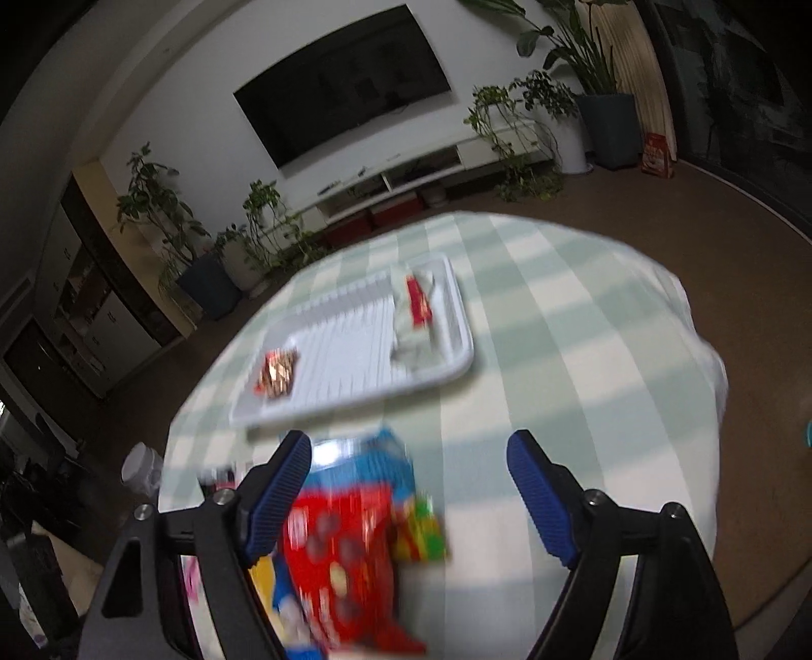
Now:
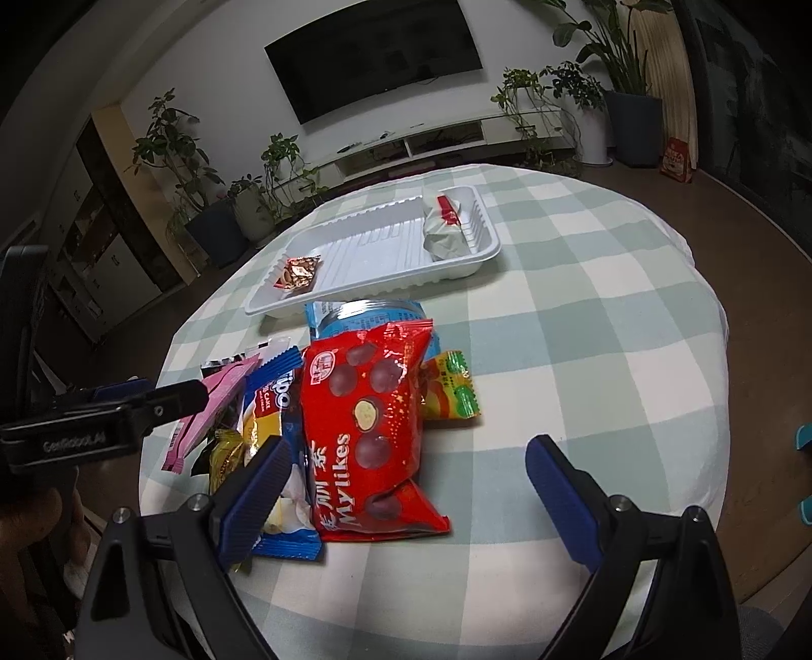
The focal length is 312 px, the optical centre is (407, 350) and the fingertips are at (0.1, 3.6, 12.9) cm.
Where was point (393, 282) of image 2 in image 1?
[364, 399]
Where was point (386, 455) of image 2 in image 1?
[360, 614]
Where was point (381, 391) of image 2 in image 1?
[349, 563]
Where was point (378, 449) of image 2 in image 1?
[352, 611]
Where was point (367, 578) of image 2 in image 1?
out of view
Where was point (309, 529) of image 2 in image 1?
[311, 650]
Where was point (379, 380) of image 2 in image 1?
[346, 553]
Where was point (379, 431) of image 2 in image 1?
[351, 597]
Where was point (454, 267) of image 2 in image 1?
[424, 383]
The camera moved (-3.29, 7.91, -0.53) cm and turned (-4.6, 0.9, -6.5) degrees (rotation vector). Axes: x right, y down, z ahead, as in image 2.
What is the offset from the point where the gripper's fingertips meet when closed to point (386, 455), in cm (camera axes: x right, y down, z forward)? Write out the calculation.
Same point in image 1: (360, 614)
Lens distortion: too large to triangulate
Depth by eye: about 13.7 cm
Right of the camera: about -1.0 cm
Down from the camera: about 4.8 cm
From the fingertips = (right, down, depth) - fingertips = (-1.0, 4.8, 13.7) - (0.1, 3.6, 12.9) = (-1.1, 1.2, 0.8) cm
Between the fingers? maybe
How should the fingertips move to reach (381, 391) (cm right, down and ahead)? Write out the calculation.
Same point in image 1: (349, 563)
Lens distortion: too large to triangulate
Depth by eye: about 14.9 cm
Right of the camera = (x - centre x) * depth / focal length = (381 - 407) * 14.9 / 312 = -1.2 cm
Down from the camera = (y - centre y) * depth / focal length = (391 - 350) * 14.9 / 312 = 2.0 cm
From the fingertips = (right, down, depth) - fingertips = (-1.2, 2.0, 14.9) - (0.1, 3.6, 12.9) = (-1.3, -1.6, 2.0) cm
Between the fingers? no
